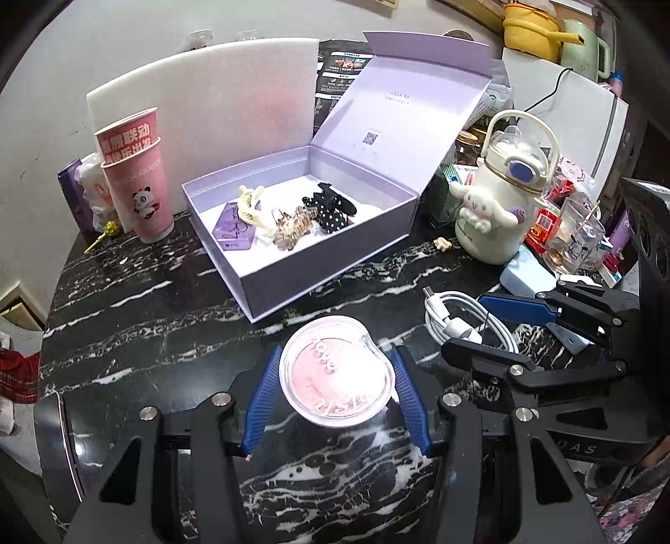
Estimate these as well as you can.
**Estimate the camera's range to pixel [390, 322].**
23.3 centimeters from the camera.

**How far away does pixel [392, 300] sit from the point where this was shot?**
25.1 centimeters from the camera.

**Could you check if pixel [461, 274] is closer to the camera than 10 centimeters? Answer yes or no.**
no

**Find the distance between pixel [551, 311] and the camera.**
The camera is 12.0 centimeters from pixel [551, 311].

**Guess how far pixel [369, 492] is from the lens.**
13.3 centimeters from the camera.

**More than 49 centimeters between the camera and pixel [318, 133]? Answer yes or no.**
no

